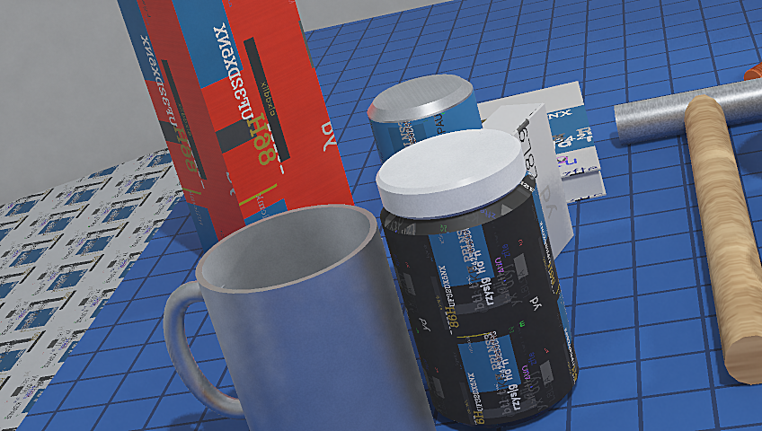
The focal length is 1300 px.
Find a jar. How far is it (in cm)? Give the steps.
Position in the image: (478, 277)
Opposite edges: (441, 135), (514, 423)
Size in the image = sqrt((514 - 441)^2 + (423 - 135)^2) = 297 px
Physical size ≈ 13.4 cm
Distance from the camera = focal length * physical size / size in the image = 1300 * 13.4 / 297 = 58.7 cm
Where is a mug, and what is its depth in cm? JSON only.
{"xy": [305, 327], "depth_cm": 53.7}
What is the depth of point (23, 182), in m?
3.67
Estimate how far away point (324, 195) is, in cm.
82.7
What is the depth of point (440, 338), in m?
0.58
